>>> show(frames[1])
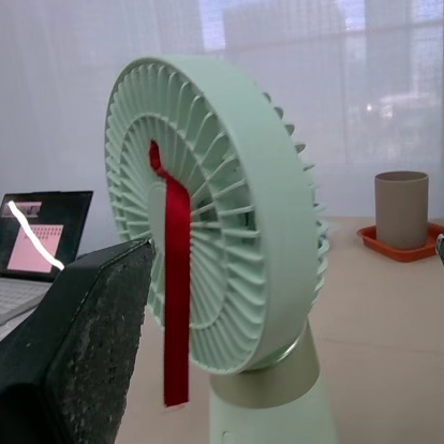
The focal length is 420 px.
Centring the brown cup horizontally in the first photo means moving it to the left.
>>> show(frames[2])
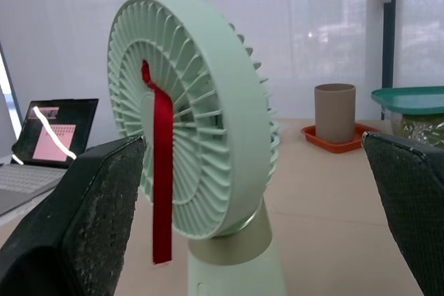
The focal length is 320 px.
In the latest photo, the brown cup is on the right.
